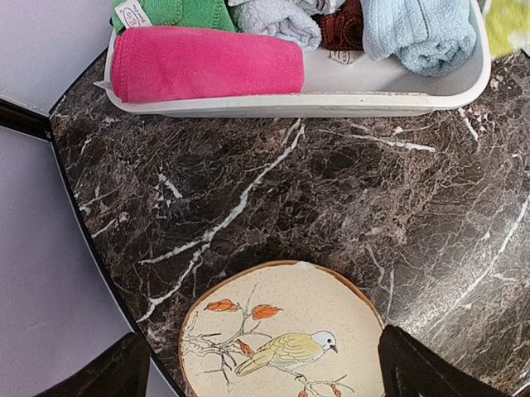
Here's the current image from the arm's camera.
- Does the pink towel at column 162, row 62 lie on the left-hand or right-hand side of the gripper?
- Left.
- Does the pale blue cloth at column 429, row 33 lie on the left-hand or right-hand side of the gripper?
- Right.
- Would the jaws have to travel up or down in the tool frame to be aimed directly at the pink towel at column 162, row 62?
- Up.
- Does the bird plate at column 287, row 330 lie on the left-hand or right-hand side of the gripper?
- Right.
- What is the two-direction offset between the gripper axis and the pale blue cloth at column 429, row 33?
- Right 12.9 centimeters and up 13.7 centimeters.
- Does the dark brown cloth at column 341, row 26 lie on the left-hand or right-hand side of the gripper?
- Right.
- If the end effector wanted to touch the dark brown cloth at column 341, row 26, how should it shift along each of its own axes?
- Right 7.2 centimeters, up 14.1 centimeters and forward 19.9 centimeters.
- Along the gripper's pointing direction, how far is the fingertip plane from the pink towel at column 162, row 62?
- 14.6 centimeters.
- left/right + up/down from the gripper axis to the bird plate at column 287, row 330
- Right 2.4 centimeters and down 12.1 centimeters.
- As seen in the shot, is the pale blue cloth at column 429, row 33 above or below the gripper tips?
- Above.
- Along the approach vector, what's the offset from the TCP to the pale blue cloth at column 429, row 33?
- 14.1 centimeters.
